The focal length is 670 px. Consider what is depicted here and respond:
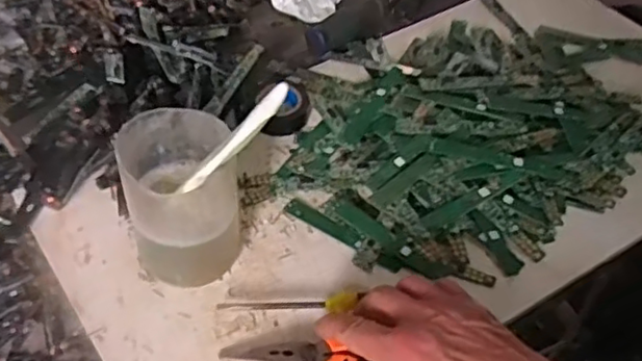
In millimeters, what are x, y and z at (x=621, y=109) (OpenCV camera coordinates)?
(247, -56, 593)

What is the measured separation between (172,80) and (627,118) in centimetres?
37.6

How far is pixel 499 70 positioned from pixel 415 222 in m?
0.169

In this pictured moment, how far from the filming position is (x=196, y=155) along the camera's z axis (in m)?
0.449

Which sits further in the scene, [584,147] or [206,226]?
[584,147]

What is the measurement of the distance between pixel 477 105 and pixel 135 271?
29.5cm

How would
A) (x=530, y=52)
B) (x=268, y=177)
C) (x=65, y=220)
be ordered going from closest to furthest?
(x=65, y=220)
(x=268, y=177)
(x=530, y=52)

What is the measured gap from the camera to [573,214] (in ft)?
1.709

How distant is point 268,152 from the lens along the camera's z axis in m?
0.551

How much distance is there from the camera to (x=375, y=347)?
37.2 centimetres

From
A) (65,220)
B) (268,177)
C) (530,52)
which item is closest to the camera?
(65,220)

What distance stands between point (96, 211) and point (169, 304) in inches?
3.92

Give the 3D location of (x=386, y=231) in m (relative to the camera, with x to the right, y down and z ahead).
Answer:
(0.047, 0.038, 0.496)

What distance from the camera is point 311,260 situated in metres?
0.482

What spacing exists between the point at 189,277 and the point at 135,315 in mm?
45

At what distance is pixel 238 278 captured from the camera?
466mm

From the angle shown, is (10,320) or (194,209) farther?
(10,320)

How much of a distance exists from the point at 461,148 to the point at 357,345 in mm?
201

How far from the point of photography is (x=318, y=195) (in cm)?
52.1

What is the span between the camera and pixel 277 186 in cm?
52.5

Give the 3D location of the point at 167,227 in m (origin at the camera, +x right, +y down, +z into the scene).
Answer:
(-0.096, 0.029, 0.409)

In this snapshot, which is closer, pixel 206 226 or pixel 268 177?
pixel 206 226

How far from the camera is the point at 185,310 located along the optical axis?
44.1cm
